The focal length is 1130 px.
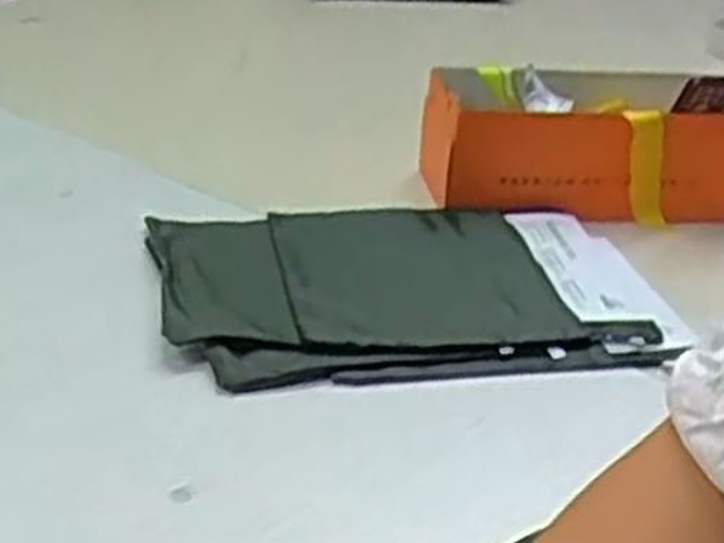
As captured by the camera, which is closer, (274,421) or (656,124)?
(274,421)

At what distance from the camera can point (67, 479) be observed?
2.323 ft

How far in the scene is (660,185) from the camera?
48.48 inches

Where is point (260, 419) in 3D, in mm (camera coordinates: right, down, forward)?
(-71, 104, 790)

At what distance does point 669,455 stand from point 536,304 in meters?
0.620

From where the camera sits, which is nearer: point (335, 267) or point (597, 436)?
point (597, 436)

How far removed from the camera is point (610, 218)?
123.2cm

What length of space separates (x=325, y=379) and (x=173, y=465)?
151 millimetres

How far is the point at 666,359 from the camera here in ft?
3.045

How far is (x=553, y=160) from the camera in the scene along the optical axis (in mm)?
1209

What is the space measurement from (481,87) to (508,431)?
23.18 inches

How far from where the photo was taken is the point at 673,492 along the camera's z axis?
1.131ft

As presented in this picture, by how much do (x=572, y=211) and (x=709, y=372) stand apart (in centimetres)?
88.7

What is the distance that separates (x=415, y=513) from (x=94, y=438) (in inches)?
8.76

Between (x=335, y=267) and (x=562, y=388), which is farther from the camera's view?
(x=335, y=267)

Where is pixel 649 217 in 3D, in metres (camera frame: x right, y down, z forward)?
(0.312, -0.059, 1.242)

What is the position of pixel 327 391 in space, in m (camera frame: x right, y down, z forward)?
(-0.026, 0.088, 0.828)

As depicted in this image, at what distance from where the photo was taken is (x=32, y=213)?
3.708 ft

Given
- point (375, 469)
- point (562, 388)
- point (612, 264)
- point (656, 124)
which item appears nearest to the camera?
point (375, 469)

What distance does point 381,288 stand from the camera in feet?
3.148

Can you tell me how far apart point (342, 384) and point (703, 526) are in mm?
521

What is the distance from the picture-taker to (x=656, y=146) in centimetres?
122.4

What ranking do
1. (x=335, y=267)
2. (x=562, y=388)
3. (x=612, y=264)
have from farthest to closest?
(x=612, y=264)
(x=335, y=267)
(x=562, y=388)
